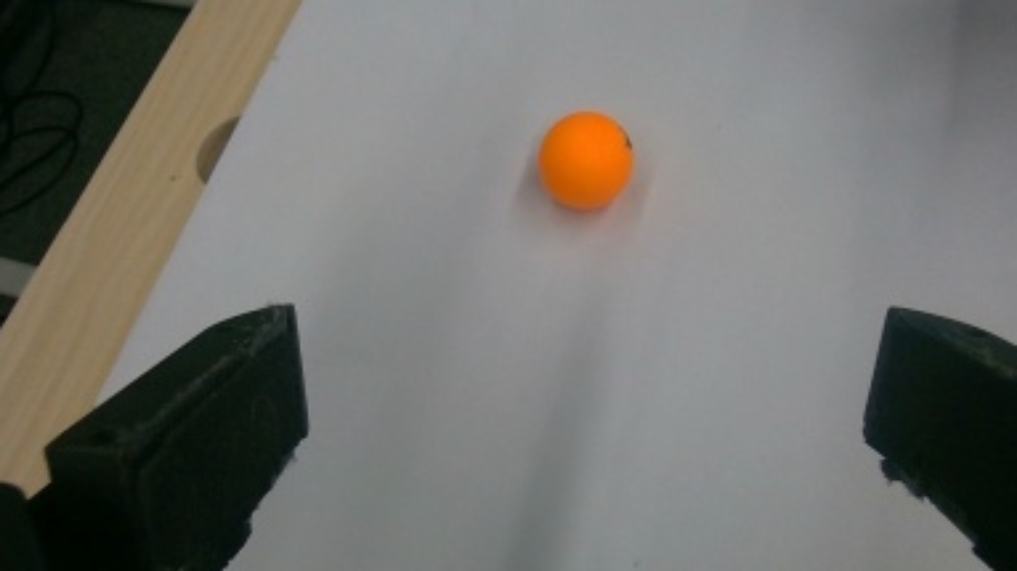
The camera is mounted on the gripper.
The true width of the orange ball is 38 mm.
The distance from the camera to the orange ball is 233 mm.
